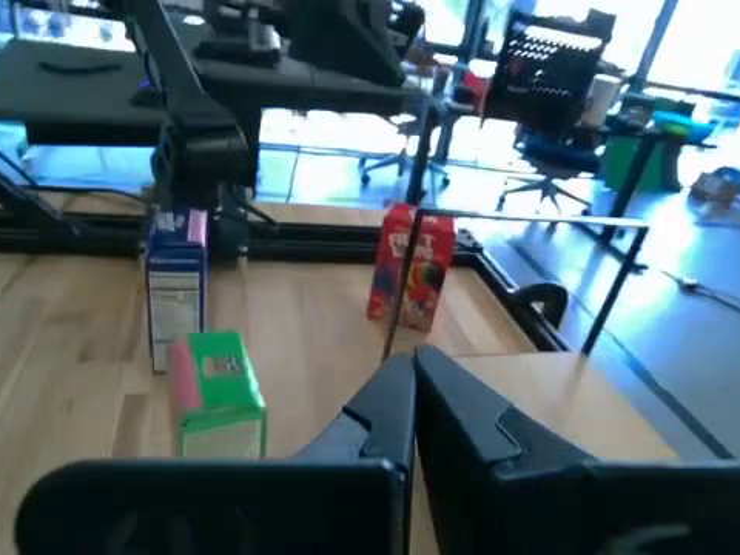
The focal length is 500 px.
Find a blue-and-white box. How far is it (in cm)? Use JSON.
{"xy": [176, 256], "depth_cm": 36.8}
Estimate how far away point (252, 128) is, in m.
0.94
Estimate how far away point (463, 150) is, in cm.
364.2
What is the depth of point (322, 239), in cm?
66.2
